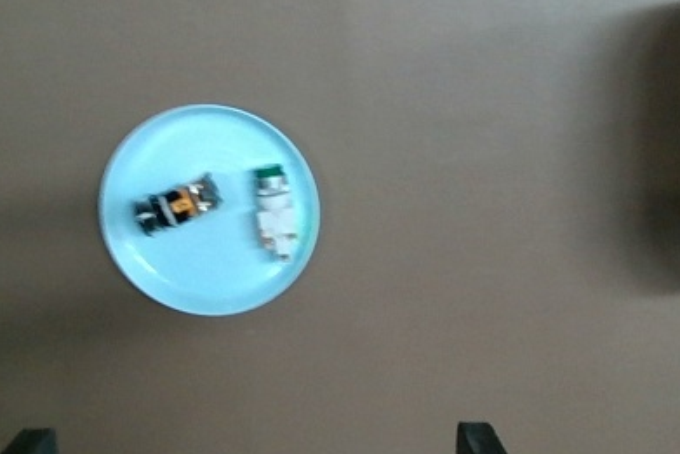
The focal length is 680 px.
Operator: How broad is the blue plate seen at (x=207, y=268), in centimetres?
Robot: 18.9 cm
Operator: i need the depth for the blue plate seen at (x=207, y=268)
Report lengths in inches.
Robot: 23.7 in
